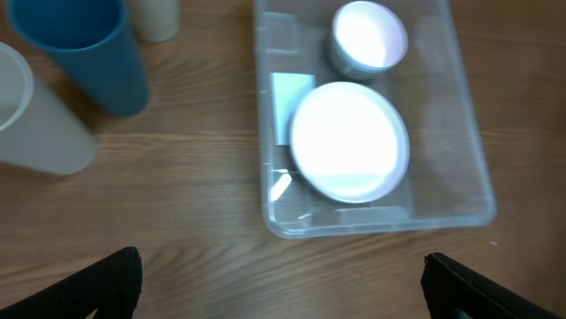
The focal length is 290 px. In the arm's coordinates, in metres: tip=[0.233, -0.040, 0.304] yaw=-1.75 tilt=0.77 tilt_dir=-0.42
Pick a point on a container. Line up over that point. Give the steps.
Container: at (440, 198)
Spot straight below the gripper: (228, 247)
Error right in the image ≈ 0.290 m
Error up in the image ≈ 0.071 m
Image right, in the arm's axes = (cos(yaw), sin(yaw)) = (cos(-1.75), sin(-1.75)) = (-0.178, -0.984)
Image up, in the arm's axes = (-sin(yaw), cos(yaw)) = (0.984, -0.178)
Move = error right × image right + error up × image up = 0.290 × (-0.178, -0.984) + 0.071 × (0.984, -0.178) = (0.018, -0.298) m
Goal = tip + move = (0.233, -0.040) + (0.018, -0.298) = (0.251, -0.338) m
Distance to move = √(0.018² + (-0.298)²) = 0.299 m
Lined up before moving (within 0.02 m)? 0.299 ≥ 0.02, so no
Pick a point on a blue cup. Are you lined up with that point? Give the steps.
Blue cup: at (77, 29)
Spot straight below the gripper: (228, 247)
Error right in the image ≈ -0.189 m
Error up in the image ≈ 0.232 m
Image right, in the arm's axes = (cos(yaw), sin(yaw)) = (cos(-1.75), sin(-1.75)) = (-0.178, -0.984)
Image up, in the arm's axes = (-sin(yaw), cos(yaw)) = (0.984, -0.178)
Move = error right × image right + error up × image up = -0.189 × (-0.178, -0.984) + 0.232 × (0.984, -0.178) = (0.262, 0.145) m
Goal = tip + move = (0.233, -0.040) + (0.262, 0.145) = (0.495, 0.105) m
Distance to move = √(0.262² + 0.145²) = 0.299 m
Lined up (within 0.02 m)? 0.299 ≥ 0.02, so no
